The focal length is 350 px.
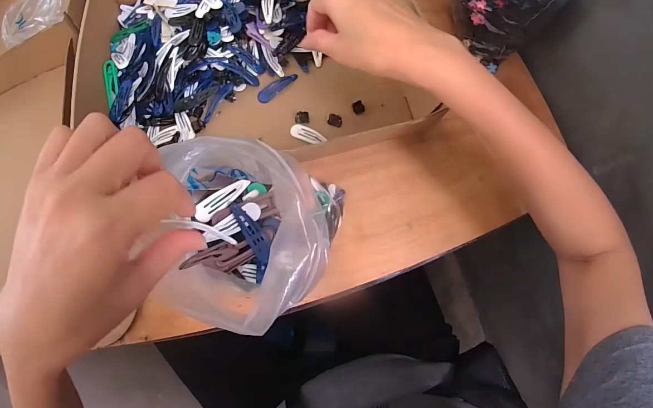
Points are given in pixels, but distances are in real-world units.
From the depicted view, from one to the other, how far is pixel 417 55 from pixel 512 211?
0.211 meters

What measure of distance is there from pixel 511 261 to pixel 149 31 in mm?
675

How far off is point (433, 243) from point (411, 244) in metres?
0.022

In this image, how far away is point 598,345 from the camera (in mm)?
161

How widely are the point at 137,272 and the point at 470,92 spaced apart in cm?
20.8

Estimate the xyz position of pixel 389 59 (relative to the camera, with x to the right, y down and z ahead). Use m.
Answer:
(0.039, -0.089, 0.197)

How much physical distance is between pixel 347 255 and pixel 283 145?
0.116 m

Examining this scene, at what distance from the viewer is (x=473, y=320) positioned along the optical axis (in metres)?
0.775

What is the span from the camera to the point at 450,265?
0.827m

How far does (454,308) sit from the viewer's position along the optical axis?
0.771 m

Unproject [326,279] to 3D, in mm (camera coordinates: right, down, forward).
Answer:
(0, 67, 301)

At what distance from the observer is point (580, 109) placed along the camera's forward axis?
315 mm

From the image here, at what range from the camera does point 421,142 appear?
1.078 feet

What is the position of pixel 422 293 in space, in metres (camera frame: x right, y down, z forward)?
(0.126, 0.121, 0.436)

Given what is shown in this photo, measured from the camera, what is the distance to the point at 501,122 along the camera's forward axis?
0.190 meters

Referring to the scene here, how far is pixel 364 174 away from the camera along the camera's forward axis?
0.320m

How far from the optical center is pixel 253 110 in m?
0.319
